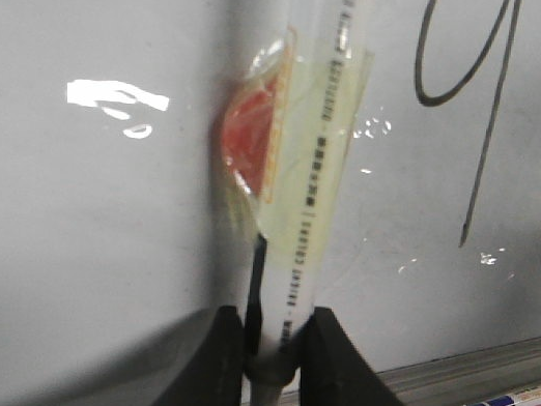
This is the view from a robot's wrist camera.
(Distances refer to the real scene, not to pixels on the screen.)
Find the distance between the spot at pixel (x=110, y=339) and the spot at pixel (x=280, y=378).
About 0.042 m

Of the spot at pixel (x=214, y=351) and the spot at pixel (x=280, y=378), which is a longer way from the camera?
The spot at pixel (x=280, y=378)

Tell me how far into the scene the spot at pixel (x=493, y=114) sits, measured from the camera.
About 0.172 m

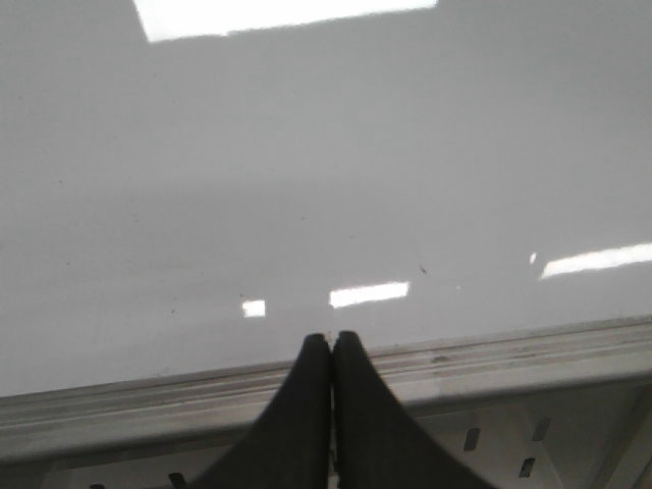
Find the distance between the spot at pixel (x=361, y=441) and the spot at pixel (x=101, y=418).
About 0.122 m

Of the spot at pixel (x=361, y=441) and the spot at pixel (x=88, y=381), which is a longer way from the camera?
The spot at pixel (x=88, y=381)

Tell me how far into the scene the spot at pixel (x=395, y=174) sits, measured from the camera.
About 0.177 m

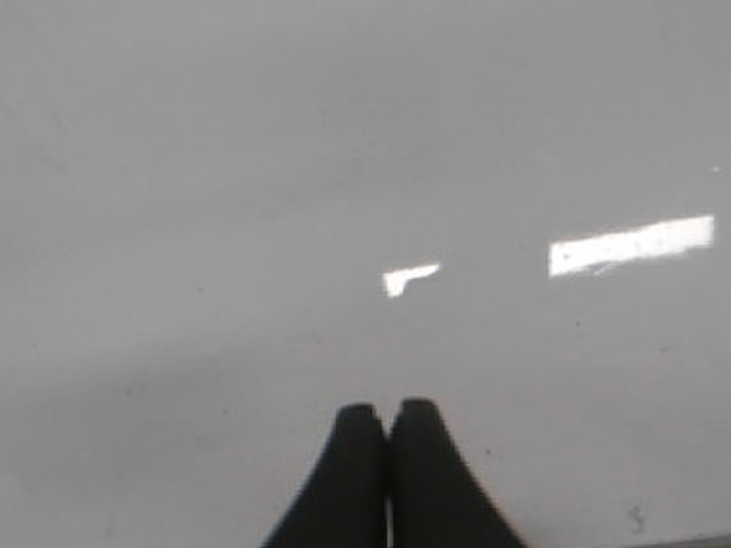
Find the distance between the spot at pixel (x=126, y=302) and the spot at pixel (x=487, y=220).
About 0.081 m

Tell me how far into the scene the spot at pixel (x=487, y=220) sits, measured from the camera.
About 0.198 m

